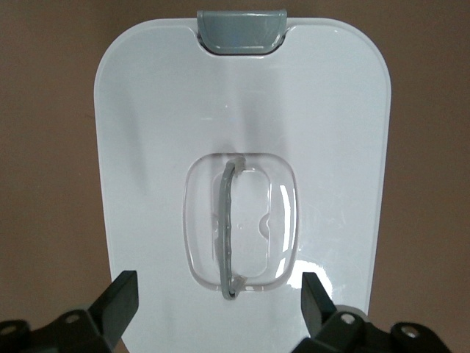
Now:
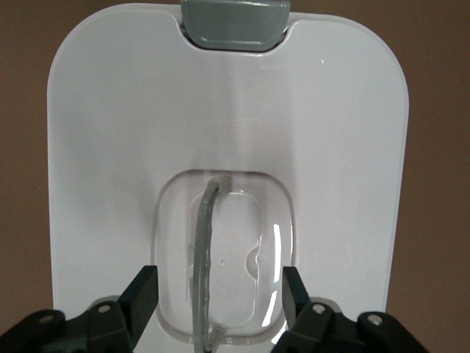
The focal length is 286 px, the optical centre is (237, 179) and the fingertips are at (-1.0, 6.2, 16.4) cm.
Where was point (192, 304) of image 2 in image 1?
[218, 259]
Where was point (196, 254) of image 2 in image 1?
[219, 221]
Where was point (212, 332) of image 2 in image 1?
[234, 280]
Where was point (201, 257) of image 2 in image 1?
[223, 222]
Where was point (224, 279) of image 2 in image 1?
[242, 240]
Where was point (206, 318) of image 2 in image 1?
[230, 270]
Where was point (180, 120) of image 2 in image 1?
[201, 114]
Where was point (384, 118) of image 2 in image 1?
[369, 105]
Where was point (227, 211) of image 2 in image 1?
[242, 185]
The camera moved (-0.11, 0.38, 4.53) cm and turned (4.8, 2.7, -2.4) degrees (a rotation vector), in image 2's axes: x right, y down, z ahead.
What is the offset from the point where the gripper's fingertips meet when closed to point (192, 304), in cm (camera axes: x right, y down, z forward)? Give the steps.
Match in image 1: (218, 259)
Lens distortion: small
Without the rotation = (218, 259) rotated by (-4.8, -2.7, 2.4) degrees = (200, 285)
Parallax in y = 285 - 304 = -19 px
Pixels from centre = 285 - 179 = 106 px
Depth = (focal length * move down - pixels from centre * move ahead) / parallax = (286 * 0.38 - 106 * 4.53) / (-19) = (108.68 - 480.18) / (-19) = -371.5 / (-19) = 19.6 cm
Right of the camera = (x - centre x) * depth / focal length = (192 - 237) * 19.6 / 286 = -3.1 cm
Down from the camera = (y - centre y) * depth / focal length = (304 - 179) * 19.6 / 286 = 8.6 cm
From the fingertips = (right, down, depth) - fingertips = (-3.1, 8.6, 19.6) - (-1.0, 6.2, 16.4) = (-2.1, 2.4, 3.2) cm
Between the fingers? no
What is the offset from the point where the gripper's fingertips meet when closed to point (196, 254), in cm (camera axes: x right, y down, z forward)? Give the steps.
Match in image 1: (219, 221)
Lens distortion: small
Without the rotation = (219, 221) rotated by (-4.8, -2.7, 2.4) degrees = (203, 245)
Parallax in y = 245 - 254 = -9 px, too small to triangulate
Depth: about 18.9 cm
Right of the camera = (x - centre x) * depth / focal length = (196 - 237) * 18.9 / 286 = -2.7 cm
Down from the camera = (y - centre y) * depth / focal length = (254 - 179) * 18.9 / 286 = 5.0 cm
From the fingertips = (right, down, depth) - fingertips = (-2.7, 5.0, 18.9) - (-1.0, 6.2, 16.4) = (-1.7, -1.2, 2.5) cm
Between the fingers? no
